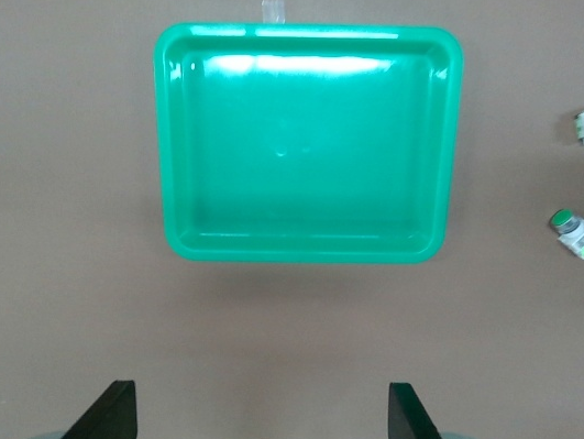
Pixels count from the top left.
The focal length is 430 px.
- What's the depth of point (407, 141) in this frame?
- The camera is 20.0 inches from point (407, 141).
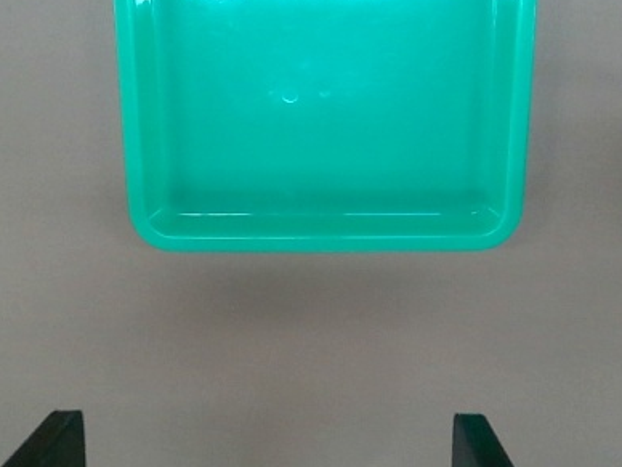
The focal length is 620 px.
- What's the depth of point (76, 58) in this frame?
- The camera is 20.3 inches from point (76, 58).
